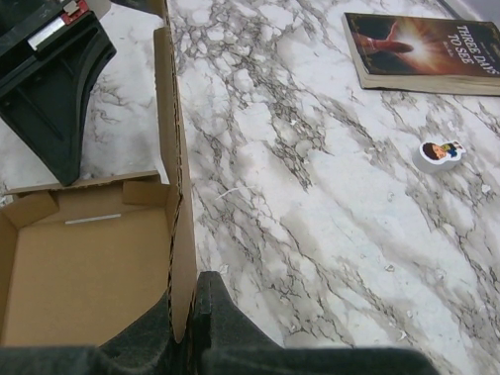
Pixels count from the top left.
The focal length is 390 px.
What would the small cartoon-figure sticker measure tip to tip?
1.8 inches

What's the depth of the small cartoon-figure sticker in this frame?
15.2 inches

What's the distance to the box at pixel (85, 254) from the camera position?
12.3 inches

